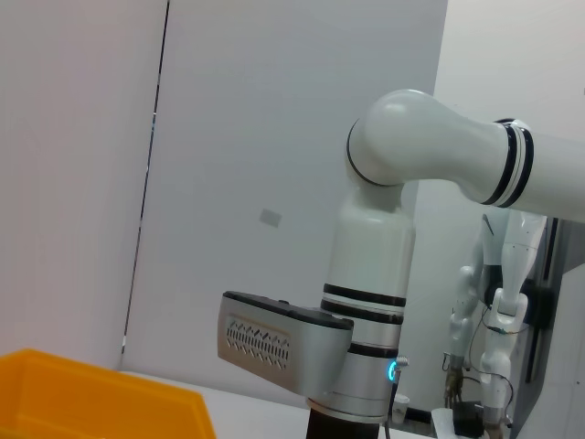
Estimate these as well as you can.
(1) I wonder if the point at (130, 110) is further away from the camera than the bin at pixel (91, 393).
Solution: yes
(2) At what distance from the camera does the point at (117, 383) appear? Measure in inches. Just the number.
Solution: 19.4
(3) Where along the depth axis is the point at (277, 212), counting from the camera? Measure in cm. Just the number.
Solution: 81.6
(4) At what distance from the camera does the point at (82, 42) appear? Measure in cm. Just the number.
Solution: 63.2
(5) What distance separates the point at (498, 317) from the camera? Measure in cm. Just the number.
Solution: 180.5
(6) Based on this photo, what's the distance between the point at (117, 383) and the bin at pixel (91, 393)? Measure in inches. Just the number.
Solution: 1.1
